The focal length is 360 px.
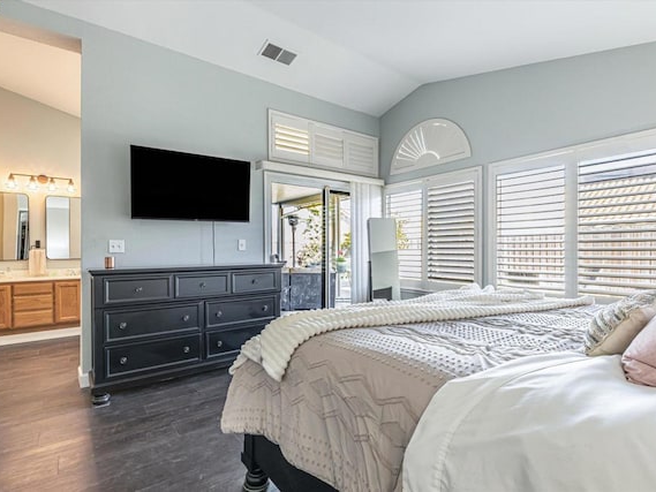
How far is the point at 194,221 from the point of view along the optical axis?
3624mm

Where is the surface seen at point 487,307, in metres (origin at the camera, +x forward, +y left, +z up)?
(1.86, -0.81, -0.31)

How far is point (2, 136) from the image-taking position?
4.76 meters

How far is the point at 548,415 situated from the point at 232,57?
13.0 ft

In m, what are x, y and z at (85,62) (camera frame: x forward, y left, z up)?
(3.02, 2.06, 1.56)

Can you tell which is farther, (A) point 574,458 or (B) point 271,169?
(B) point 271,169

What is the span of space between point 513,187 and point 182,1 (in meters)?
3.51

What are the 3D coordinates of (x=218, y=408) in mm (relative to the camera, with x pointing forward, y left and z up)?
(2616, 800, -1185)

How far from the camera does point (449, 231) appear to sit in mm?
4268

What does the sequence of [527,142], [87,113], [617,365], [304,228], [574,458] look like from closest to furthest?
1. [574,458]
2. [617,365]
3. [87,113]
4. [527,142]
5. [304,228]

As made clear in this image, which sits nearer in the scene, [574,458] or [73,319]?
[574,458]

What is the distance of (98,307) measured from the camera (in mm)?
2755

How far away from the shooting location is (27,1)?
9.01 ft

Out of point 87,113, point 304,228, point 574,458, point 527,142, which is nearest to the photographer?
point 574,458

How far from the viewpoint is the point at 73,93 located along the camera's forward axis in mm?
4683

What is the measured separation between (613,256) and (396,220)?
2.31m

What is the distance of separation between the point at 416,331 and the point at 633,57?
127 inches

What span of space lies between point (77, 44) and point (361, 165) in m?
3.30

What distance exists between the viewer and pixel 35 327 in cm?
470

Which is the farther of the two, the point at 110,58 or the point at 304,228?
the point at 304,228

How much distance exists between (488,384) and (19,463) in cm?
246

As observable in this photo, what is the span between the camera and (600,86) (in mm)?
3176

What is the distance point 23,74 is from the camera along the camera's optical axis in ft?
14.1
